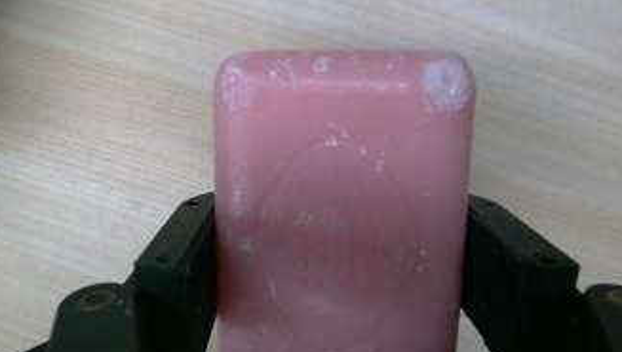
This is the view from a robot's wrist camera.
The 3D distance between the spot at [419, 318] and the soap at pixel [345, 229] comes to two centimetres.
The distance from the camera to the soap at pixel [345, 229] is eight centimetres.
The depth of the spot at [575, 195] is thirteen centimetres.
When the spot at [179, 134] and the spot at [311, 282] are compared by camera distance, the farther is the spot at [179, 134].
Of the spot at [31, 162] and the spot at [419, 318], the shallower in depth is the spot at [419, 318].
